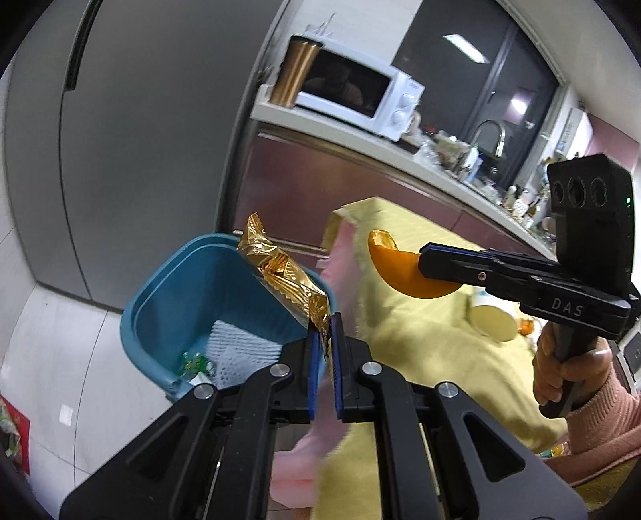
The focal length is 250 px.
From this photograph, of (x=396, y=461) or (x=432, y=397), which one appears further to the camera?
(x=432, y=397)

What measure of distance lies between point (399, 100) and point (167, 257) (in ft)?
2.898

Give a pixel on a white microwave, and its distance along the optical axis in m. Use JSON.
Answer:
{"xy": [361, 92], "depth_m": 0.657}

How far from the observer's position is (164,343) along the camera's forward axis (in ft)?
0.798

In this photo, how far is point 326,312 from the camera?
12.4cm

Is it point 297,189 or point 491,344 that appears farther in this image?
point 297,189

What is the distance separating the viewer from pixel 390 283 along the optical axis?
0.157 metres

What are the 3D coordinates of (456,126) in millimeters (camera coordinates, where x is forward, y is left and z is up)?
(1213, -831, 826)

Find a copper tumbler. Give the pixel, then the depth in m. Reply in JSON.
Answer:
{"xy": [293, 72], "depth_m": 0.474}

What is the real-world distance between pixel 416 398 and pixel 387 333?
14.7cm

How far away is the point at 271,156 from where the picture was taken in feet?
1.877

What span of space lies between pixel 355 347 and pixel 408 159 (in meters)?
0.658

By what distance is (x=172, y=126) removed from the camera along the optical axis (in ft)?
1.284

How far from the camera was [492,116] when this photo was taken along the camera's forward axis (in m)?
1.191

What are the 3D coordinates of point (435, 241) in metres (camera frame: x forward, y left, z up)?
(0.418, -0.206, 0.031)

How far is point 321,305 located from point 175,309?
0.226 m

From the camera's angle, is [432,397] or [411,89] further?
[411,89]

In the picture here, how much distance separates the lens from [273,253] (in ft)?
0.490

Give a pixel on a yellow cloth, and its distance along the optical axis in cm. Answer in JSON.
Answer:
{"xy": [421, 340], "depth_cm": 20.5}

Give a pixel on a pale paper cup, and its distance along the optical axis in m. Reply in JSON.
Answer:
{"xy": [490, 315], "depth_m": 0.237}

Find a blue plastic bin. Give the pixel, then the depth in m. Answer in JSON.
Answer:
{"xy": [192, 289], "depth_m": 0.291}

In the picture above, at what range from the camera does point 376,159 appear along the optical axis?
0.622 m

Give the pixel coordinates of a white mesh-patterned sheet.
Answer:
[236, 352]
